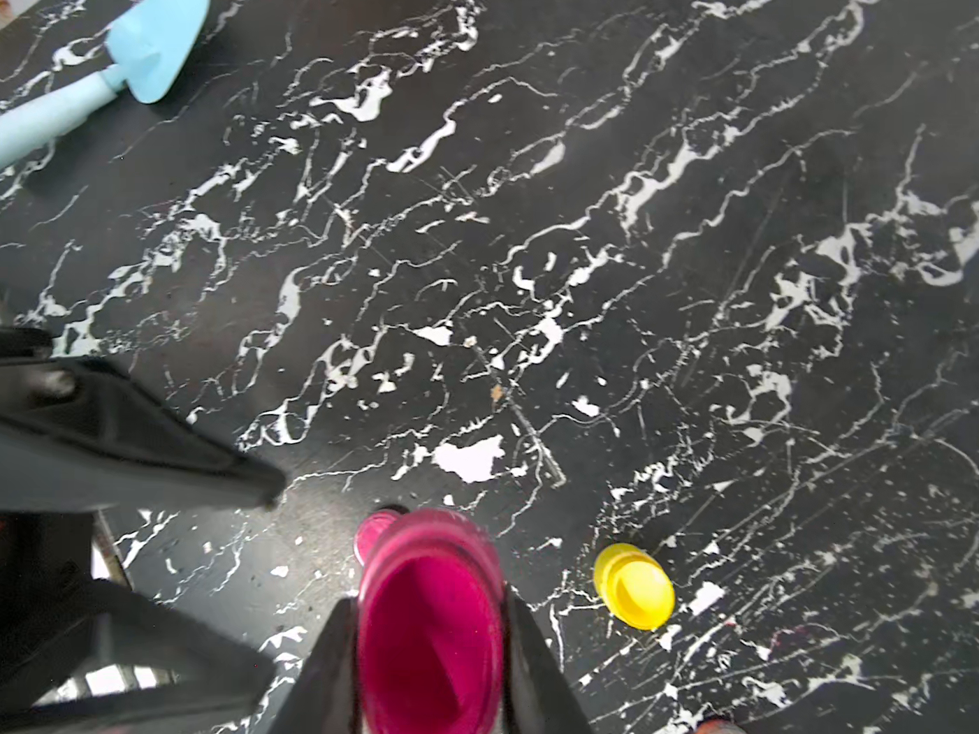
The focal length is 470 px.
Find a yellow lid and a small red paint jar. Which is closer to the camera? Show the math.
Yellow lid: at (634, 587), depth ~ 23.1 cm
Small red paint jar: at (429, 599), depth ~ 8.8 cm
Depths: 8.8 < 23.1
Closer to the camera: small red paint jar
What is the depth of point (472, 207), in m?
0.298
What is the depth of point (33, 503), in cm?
9.4
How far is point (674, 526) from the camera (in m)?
0.260
